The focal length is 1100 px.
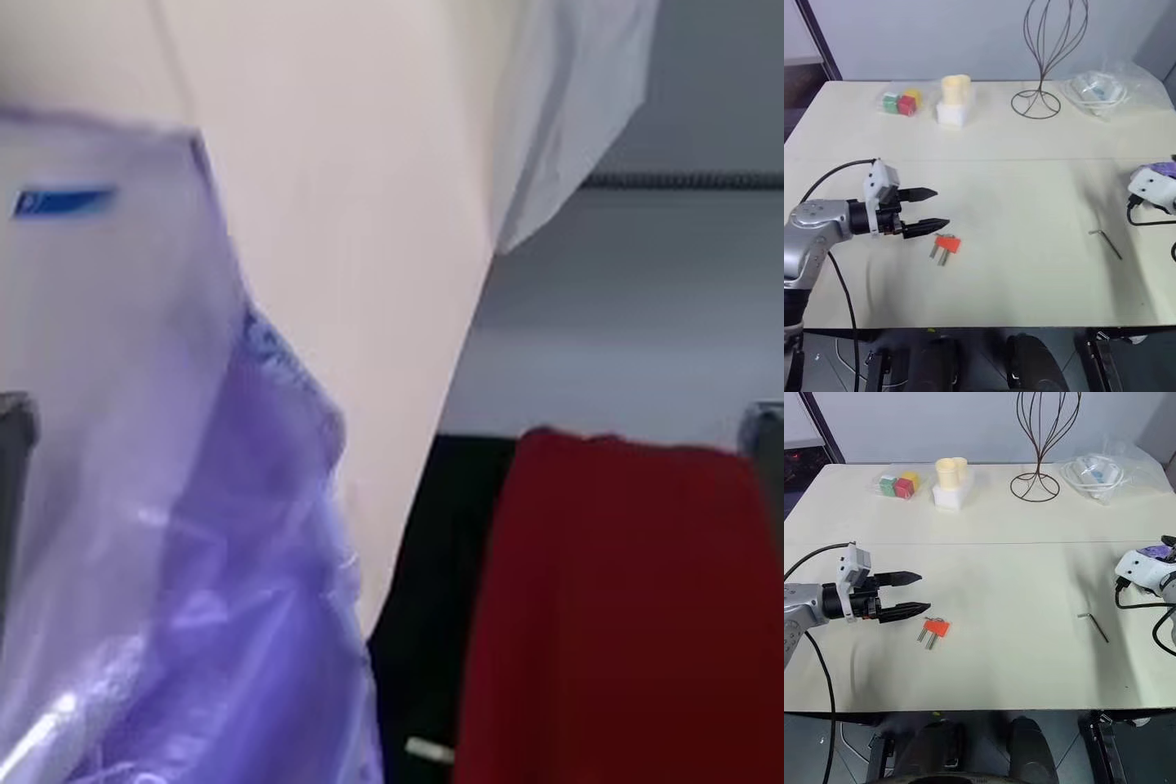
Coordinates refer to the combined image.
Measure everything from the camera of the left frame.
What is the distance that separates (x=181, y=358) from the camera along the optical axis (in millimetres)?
126

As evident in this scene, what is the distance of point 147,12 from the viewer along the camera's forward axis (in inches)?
9.45

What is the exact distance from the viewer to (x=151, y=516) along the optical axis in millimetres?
114

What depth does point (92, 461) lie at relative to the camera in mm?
114

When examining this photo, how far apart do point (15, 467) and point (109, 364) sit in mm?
28

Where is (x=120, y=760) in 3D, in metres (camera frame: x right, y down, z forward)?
(-0.032, 0.044, 0.129)

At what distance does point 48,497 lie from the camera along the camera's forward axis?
0.362 feet

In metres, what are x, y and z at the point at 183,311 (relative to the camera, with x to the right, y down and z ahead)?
(-0.025, -0.010, 0.128)

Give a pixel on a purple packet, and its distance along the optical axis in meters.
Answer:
(132, 616), 0.109 meters

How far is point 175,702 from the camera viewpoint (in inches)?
5.29

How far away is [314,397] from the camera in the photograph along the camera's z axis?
0.14 metres

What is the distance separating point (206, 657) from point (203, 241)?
52mm

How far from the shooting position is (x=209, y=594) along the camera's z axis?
13.2cm
